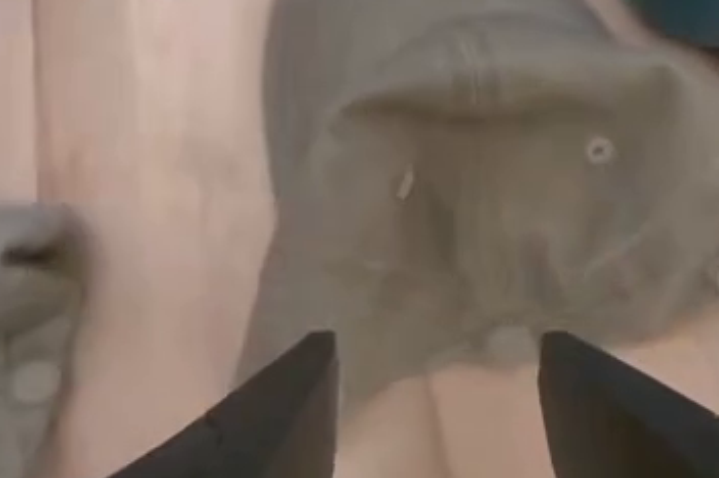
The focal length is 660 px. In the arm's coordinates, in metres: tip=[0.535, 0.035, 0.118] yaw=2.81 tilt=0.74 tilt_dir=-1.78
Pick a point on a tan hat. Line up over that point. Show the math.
Tan hat: at (536, 182)
Spot straight below the gripper: (458, 434)
Gap right in the picture ~ 0.027 m
Gap up in the picture ~ 0.069 m
Picture right, in the arm's axes = (cos(yaw), sin(yaw)) = (cos(2.81), sin(2.81)) = (-0.946, 0.326)
Picture up, in the arm's axes = (-sin(yaw), cos(yaw)) = (-0.326, -0.946)
Move = gap right * picture right + gap up * picture up = 0.027 * (-0.946, 0.326) + 0.069 * (-0.326, -0.946) = (-0.048, -0.056) m
Goal = tip + move = (0.535, 0.035) + (-0.048, -0.056) = (0.487, -0.021) m
Length of the move = sqrt((-0.048)**2 + (-0.056)**2) = 0.074 m
Lined up to begin with (within 0.02 m)? 0.074 >= 0.02, so no
